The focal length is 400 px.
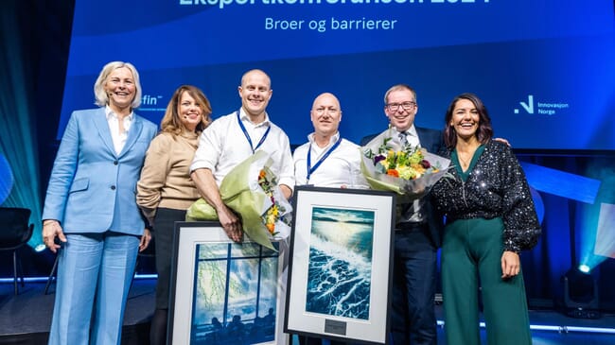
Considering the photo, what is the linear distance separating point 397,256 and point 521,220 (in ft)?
2.14

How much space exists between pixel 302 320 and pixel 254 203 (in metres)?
0.60

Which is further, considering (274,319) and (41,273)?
(41,273)

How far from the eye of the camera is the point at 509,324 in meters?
1.76

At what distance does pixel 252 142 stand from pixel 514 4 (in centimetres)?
280

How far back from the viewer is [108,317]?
198 centimetres

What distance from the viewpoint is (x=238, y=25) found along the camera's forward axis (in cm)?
362

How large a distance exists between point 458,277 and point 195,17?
3.12 meters

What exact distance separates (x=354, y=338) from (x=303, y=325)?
0.76 feet

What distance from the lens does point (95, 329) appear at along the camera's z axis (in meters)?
2.01

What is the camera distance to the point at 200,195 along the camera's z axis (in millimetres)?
2068

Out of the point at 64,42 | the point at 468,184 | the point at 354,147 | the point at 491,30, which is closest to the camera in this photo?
the point at 468,184

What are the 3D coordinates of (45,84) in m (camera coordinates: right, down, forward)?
(-2.80, -0.94, 4.29)

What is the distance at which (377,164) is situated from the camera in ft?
5.73

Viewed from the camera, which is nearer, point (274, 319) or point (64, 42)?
point (274, 319)

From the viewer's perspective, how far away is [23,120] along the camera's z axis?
4.33 meters

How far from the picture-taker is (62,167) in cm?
197

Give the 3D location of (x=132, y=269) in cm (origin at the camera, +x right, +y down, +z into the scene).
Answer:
(-90, 50, 207)

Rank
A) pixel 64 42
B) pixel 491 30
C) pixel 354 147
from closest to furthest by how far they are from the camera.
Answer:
pixel 354 147 < pixel 491 30 < pixel 64 42

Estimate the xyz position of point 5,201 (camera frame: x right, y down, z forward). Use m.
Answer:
(-3.25, 0.31, 4.31)

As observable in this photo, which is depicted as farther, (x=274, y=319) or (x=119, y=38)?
(x=119, y=38)

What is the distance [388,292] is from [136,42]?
10.4 ft

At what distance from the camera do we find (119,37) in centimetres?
364
